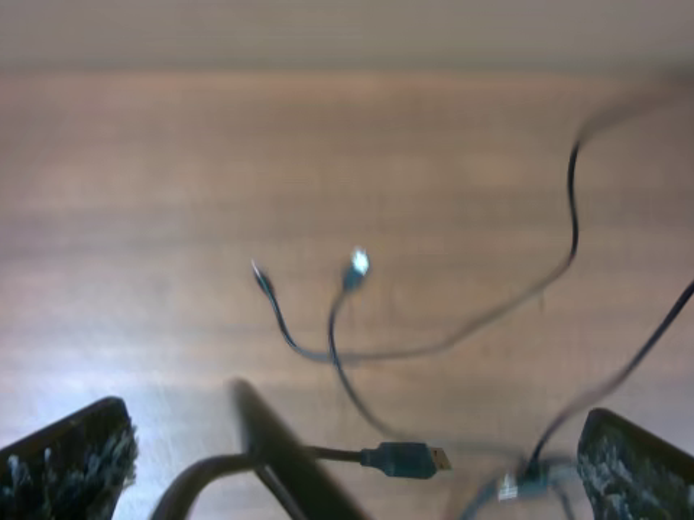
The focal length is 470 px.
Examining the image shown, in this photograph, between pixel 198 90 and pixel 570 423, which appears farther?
pixel 198 90

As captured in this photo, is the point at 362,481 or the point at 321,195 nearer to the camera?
the point at 362,481

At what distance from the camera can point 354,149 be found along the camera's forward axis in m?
0.503

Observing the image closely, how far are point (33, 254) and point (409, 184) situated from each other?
14.18 inches

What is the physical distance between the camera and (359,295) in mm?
417

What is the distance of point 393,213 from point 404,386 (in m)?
0.171

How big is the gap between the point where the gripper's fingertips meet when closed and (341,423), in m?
0.282

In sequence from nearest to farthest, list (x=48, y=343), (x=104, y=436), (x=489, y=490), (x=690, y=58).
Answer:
(x=104, y=436), (x=489, y=490), (x=48, y=343), (x=690, y=58)

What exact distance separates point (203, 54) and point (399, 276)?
35.9 centimetres

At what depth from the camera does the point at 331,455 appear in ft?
1.147

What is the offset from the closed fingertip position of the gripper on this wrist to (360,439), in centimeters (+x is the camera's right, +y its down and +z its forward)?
(0.8, 10.3, 26.0)

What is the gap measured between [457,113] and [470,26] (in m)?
0.103

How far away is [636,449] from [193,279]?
1.292 feet

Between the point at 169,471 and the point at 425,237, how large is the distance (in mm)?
290

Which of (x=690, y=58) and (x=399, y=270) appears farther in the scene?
(x=690, y=58)

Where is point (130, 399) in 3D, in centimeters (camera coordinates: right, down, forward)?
(-16.8, 10.9, 36.9)

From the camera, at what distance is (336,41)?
0.546 m

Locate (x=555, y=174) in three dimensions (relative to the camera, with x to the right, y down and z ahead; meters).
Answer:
(0.223, -0.092, 0.492)

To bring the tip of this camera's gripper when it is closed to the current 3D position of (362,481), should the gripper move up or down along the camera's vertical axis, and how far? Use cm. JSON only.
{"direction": "down", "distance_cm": 12.8}

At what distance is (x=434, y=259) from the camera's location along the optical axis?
0.437 meters

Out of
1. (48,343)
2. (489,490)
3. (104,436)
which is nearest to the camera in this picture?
(104,436)

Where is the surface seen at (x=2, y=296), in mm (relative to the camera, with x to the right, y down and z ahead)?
(-297, 32, 411)

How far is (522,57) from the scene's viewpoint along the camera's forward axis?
1.883 feet

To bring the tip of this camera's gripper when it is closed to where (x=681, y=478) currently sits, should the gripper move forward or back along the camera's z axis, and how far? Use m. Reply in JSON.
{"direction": "back", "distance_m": 0.030}

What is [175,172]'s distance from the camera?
19.05 inches

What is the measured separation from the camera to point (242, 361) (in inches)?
15.14

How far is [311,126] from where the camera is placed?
520mm
